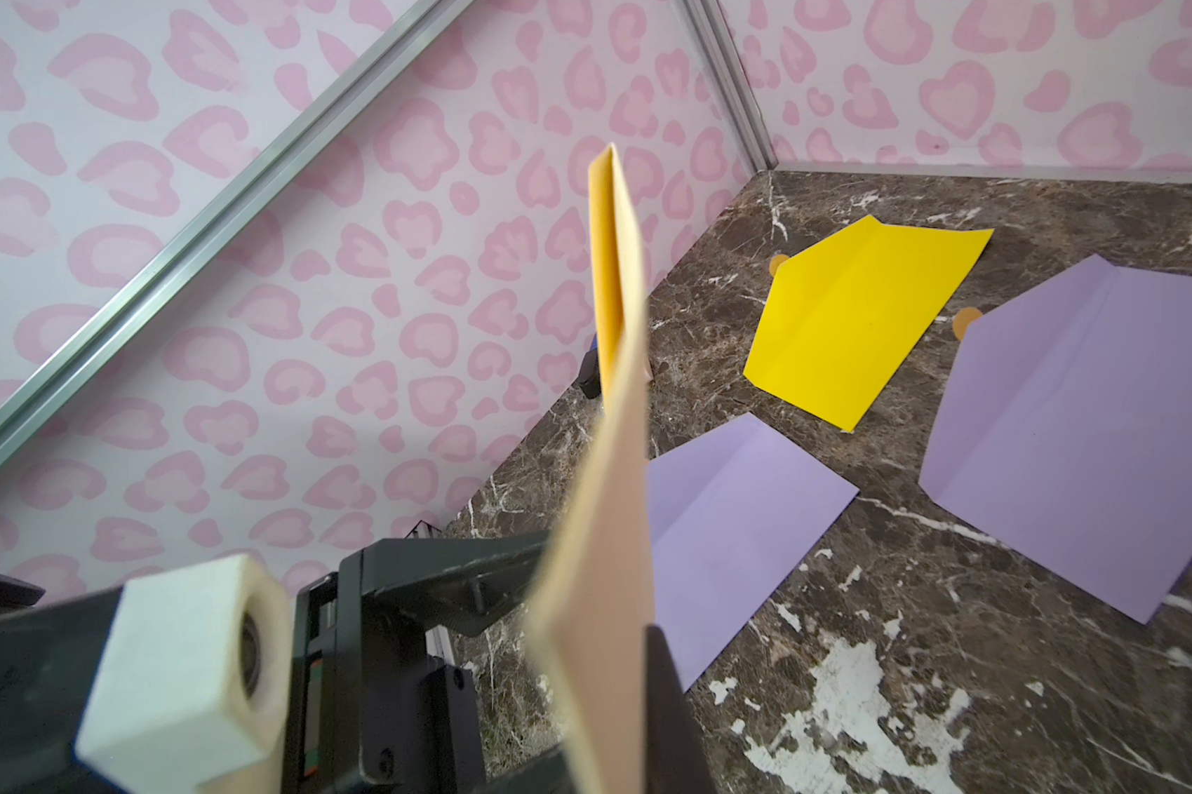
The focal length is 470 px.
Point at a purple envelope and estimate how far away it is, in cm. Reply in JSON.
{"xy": [1126, 388], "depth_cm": 30.5}
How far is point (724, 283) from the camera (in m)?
0.605
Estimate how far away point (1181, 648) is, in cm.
23.5
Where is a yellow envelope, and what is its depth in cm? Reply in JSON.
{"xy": [859, 292], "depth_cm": 46.8}
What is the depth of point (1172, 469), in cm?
27.2
